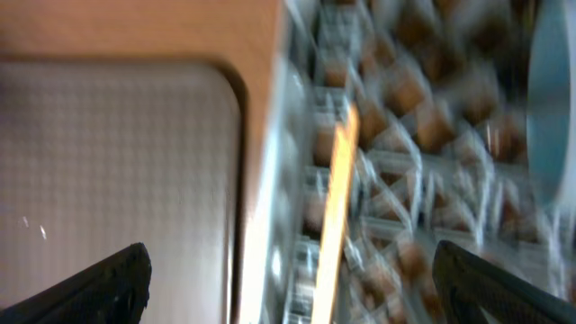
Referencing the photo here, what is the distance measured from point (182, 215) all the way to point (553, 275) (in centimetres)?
31.7

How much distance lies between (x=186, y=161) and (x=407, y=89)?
0.695 ft

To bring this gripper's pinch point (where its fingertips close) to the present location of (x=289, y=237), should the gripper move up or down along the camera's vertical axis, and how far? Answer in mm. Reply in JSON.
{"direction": "down", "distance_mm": 22}

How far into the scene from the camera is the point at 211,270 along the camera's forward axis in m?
0.290

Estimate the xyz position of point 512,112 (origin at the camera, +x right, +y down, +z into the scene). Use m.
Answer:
(0.170, -0.036, 0.216)

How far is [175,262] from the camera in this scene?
11.73 inches

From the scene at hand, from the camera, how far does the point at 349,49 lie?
239 millimetres

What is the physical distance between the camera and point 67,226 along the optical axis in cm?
32.3

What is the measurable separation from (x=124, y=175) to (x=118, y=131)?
4.6cm

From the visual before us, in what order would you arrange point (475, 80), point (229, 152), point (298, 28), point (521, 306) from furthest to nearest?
point (229, 152) > point (475, 80) > point (298, 28) > point (521, 306)

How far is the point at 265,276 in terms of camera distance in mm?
182

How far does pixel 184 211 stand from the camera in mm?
293

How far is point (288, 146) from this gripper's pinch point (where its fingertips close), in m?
0.108

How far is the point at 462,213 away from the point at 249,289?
7.91 inches

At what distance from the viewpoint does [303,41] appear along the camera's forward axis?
7.38 inches

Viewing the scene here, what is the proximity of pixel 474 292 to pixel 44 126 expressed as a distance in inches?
16.10

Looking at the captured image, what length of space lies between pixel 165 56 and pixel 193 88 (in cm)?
4.6

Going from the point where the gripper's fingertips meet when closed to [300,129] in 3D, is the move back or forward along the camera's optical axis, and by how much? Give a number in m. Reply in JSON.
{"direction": "forward", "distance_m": 0.111}

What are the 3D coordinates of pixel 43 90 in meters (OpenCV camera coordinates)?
(-0.267, -0.078, 0.320)

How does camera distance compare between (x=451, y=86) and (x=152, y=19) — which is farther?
(x=152, y=19)

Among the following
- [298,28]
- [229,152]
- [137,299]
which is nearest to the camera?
[137,299]

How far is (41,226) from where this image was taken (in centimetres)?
33.0

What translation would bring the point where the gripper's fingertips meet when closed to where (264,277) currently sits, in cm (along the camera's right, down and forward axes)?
(-1.3, 3.7, 8.3)

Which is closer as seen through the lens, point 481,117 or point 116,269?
point 116,269

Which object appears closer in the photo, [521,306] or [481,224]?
[521,306]

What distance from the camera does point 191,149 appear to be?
0.945ft

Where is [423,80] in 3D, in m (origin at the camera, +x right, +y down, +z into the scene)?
(0.109, -0.063, 0.229)
